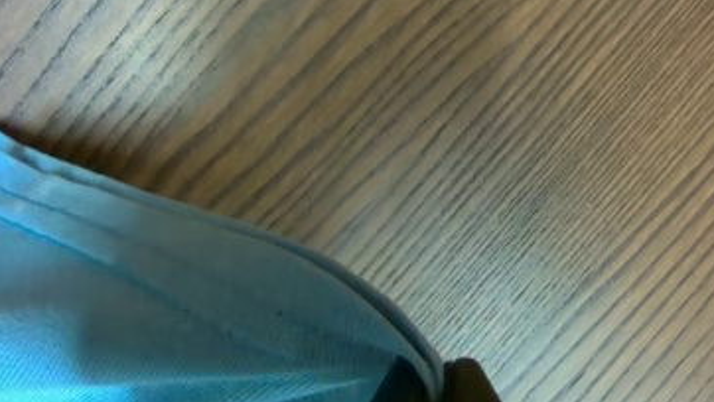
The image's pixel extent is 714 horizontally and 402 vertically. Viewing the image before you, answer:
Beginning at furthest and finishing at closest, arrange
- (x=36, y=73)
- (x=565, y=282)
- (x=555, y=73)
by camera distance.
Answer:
(x=565, y=282) > (x=555, y=73) > (x=36, y=73)

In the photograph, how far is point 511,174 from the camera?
23.9 cm

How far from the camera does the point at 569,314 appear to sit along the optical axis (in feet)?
0.855

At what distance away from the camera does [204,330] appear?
22.3 centimetres

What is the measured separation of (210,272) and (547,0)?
151 mm

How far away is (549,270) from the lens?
25.4 centimetres

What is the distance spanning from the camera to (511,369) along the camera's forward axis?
0.867 feet

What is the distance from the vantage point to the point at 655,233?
25.6 centimetres

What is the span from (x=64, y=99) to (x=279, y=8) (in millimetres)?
73

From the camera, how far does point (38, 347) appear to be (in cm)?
21.6

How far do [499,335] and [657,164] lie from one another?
0.311 ft

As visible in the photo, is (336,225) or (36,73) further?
(336,225)

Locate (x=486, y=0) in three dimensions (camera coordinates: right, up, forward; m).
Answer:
(0.046, 0.071, 0.219)

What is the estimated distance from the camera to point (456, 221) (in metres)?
0.242

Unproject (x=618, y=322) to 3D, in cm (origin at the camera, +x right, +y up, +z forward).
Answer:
(11.2, -5.2, 26.6)

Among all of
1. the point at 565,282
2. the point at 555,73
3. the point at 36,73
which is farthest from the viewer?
the point at 565,282

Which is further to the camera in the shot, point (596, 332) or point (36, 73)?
point (596, 332)

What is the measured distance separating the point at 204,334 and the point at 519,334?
0.404ft

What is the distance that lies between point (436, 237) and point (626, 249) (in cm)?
8.2

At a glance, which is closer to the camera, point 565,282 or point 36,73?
point 36,73

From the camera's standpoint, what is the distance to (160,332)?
0.222 m

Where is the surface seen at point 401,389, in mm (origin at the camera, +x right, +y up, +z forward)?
(6, -23, 82)
